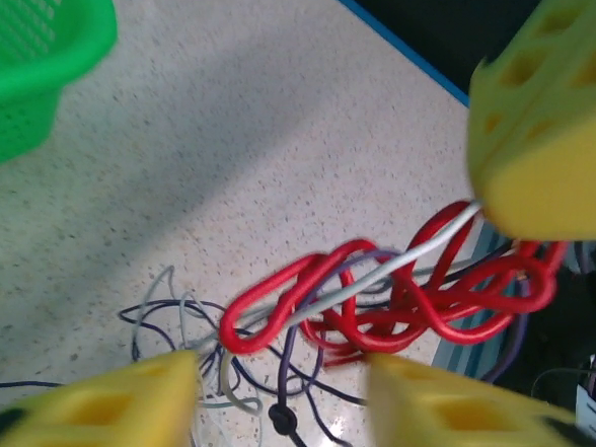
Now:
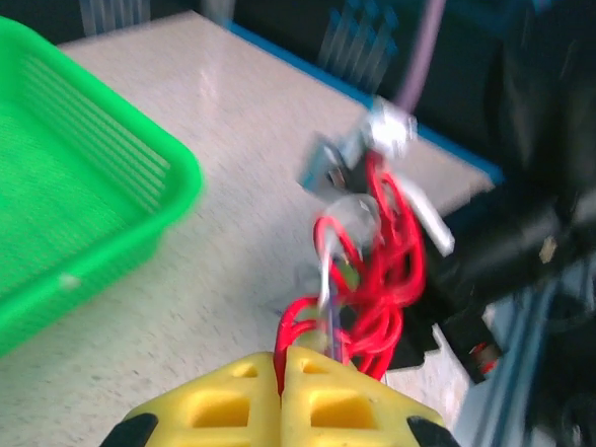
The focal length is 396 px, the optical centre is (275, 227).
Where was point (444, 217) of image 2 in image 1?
moved
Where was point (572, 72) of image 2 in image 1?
moved
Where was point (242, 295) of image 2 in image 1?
[167, 214]
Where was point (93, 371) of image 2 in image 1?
out of view
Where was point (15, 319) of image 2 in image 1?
out of view
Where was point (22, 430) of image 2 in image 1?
out of view
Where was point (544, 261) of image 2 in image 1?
moved
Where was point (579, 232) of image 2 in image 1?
moved
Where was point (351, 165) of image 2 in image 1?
moved
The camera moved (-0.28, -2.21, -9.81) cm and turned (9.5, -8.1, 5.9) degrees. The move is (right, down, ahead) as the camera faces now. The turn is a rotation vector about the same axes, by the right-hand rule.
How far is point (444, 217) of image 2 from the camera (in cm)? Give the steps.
In image 1: it moved, so can't triangulate
Depth ≈ 20.7 cm
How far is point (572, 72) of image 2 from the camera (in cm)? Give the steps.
In image 1: it moved, so can't triangulate
Depth ≈ 13.0 cm
